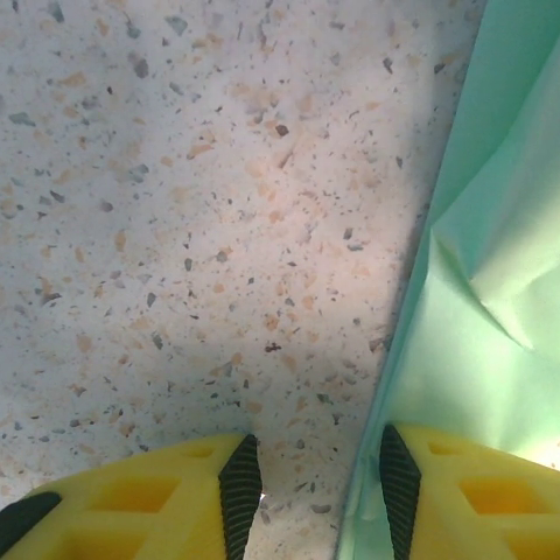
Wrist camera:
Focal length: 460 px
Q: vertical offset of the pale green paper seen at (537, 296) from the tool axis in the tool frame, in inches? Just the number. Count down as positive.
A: -1.3
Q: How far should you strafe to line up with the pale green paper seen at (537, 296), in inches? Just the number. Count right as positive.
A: +1.6
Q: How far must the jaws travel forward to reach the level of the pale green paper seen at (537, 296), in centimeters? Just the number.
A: 0.5
